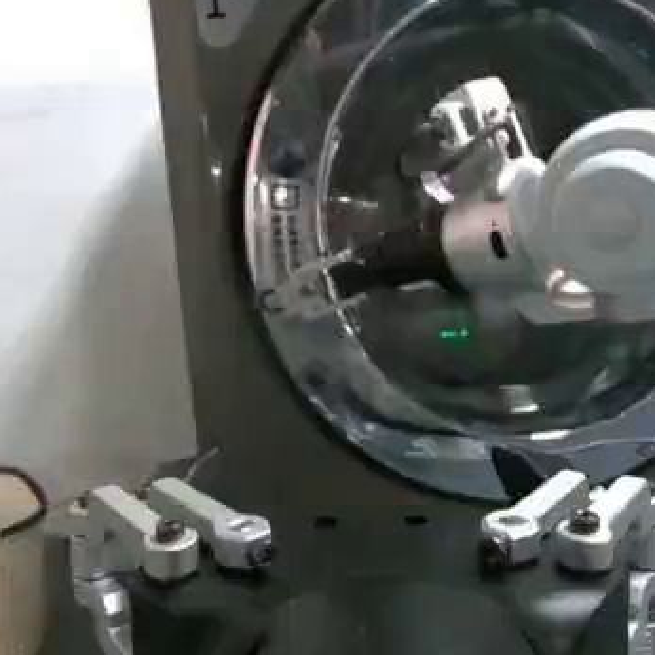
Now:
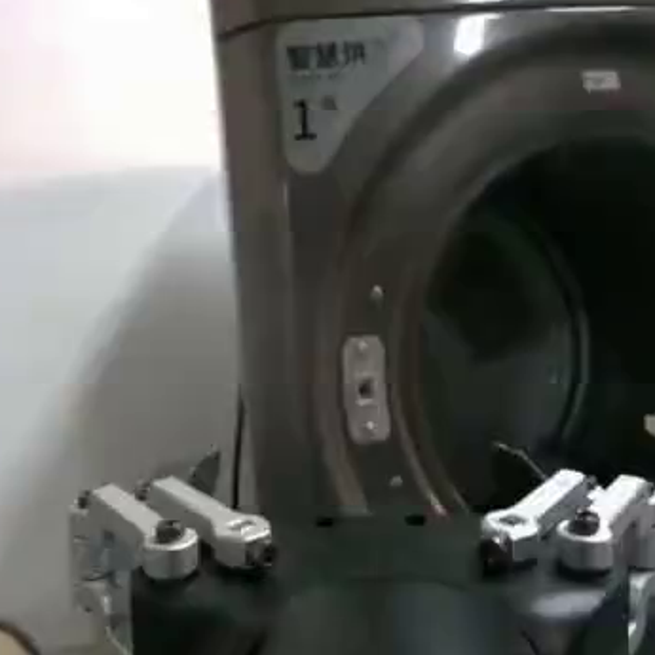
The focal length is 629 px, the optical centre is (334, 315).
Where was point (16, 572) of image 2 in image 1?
[25, 428]
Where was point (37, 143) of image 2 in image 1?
[36, 37]
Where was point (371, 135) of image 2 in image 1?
[274, 15]
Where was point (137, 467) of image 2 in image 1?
[131, 344]
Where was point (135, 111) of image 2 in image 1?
[129, 6]
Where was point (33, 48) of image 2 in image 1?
out of view
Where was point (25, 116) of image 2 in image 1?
[24, 11]
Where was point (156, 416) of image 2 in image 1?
[148, 299]
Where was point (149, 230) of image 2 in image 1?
[141, 124]
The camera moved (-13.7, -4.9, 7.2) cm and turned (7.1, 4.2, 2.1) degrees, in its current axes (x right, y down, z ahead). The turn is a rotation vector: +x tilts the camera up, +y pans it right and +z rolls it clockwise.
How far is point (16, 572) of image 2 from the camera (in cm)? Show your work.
In image 1: (25, 428)
Lens distortion: small
Without the rotation = (25, 428) rotated by (-7.1, -4.2, -2.1) degrees = (-40, 530)
Parallax in x = -40 - 16 = -56 px
Pixels from centre = -40 - 334 = -374 px
Depth = (focal length · move right - pixels from centre · move ahead) / parallax = (629 · (-13.7) - (-374) · 7.2) / (-56) = (-8617.3 - (-2692.8)) / (-56) = -5924.5 / (-56) = 105.8 cm
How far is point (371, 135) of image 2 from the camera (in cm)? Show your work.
In image 1: (274, 15)
Lens distortion: small
Without the rotation = (274, 15) rotated by (-7.1, -4.2, -2.1) degrees = (222, 106)
Parallax in x = 222 - 371 = -149 px
Pixels from centre = 222 - 334 = -112 px
Depth = (focal length · move right - pixels from centre · move ahead) / parallax = (629 · (-13.7) - (-112) · 7.2) / (-149) = (-8617.3 - (-806.4)) / (-149) = -7810.9 / (-149) = 52.4 cm
